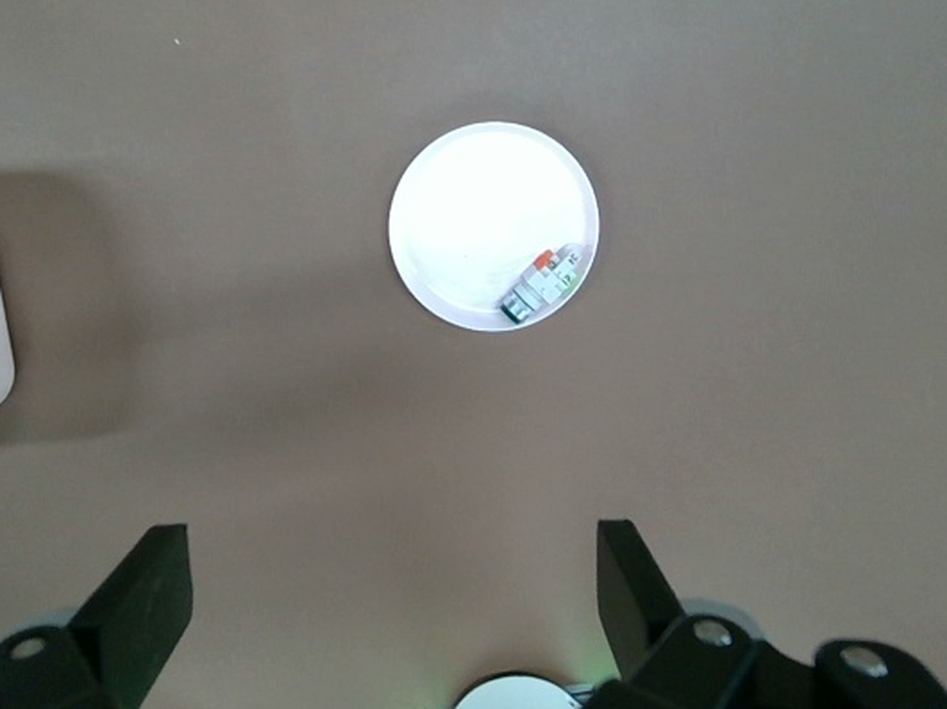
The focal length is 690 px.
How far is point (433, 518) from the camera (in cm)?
68.1
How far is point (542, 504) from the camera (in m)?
0.677
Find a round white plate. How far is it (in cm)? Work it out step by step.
Position in the image: (494, 195)
Edge pixels: (494, 122), (494, 331)
Size in the image = 331 - 122 = 209 px
Physical size ≈ 18.7 cm
Distance = focal length * physical size / size in the image = 690 * 18.7 / 209 = 61.7 cm
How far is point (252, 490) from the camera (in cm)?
67.7
